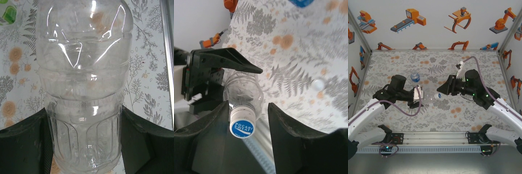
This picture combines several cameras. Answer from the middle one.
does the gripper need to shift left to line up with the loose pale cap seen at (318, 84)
No

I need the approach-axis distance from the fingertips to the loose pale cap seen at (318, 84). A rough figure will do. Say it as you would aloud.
Six inches

